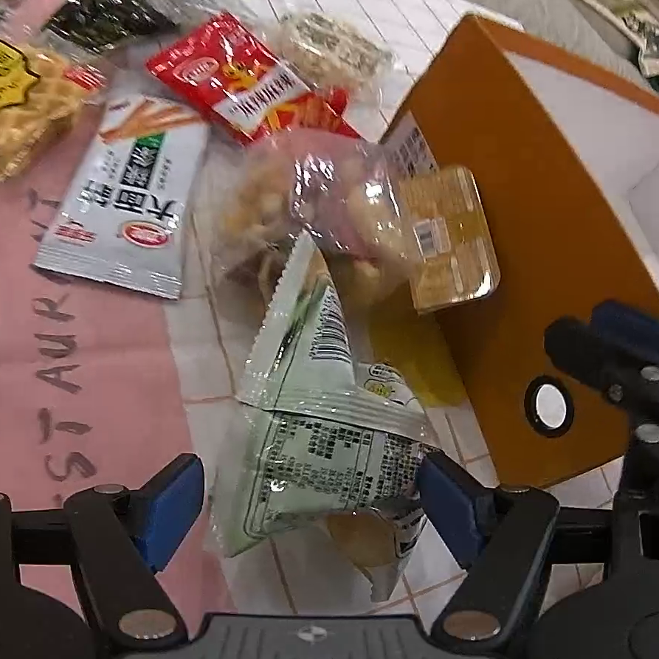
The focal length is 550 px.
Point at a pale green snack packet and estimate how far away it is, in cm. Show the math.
Location: (327, 435)
Edges: (240, 386), (425, 440)
Size in pixels = √((425 − 240)² + (440 − 386)²) = 193 px
True size ≈ 5.7 cm
Distance = focal length × true size / size in pixels = 550 × 5.7 / 193 = 16.2 cm
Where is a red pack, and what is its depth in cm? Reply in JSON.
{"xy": [220, 68], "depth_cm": 27.3}
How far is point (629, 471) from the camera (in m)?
0.106
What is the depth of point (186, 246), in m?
0.246
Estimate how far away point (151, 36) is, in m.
0.282
